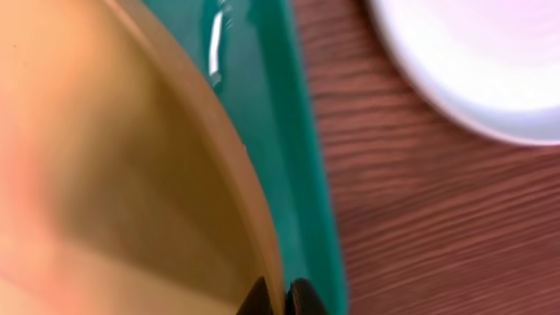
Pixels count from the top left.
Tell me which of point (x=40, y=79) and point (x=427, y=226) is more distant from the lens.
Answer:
Point (x=427, y=226).
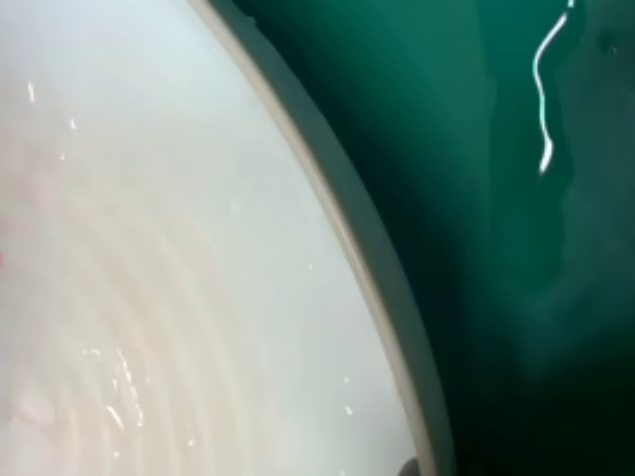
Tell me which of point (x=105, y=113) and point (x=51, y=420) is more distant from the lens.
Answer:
Point (x=51, y=420).
